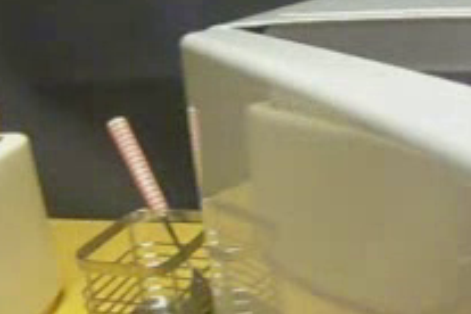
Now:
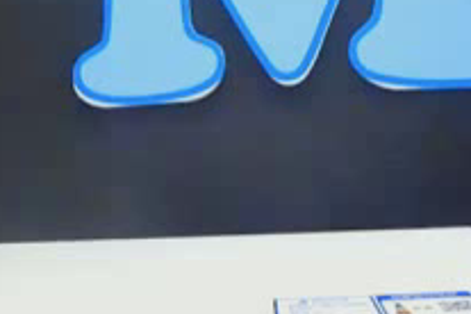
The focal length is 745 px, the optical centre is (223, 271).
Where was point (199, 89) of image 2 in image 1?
out of view
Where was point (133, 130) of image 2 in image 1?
out of view
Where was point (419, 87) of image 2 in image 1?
out of view
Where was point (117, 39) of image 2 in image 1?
out of view
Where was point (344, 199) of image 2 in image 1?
out of view
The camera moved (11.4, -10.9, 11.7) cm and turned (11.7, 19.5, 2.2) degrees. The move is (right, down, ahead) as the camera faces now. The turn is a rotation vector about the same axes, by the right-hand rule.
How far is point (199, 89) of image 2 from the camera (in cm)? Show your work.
Same point in image 1: out of view, so can't triangulate
Depth ≈ 52.8 cm
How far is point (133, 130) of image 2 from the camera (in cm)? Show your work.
Same point in image 1: out of view, so can't triangulate
Depth ≈ 54.0 cm
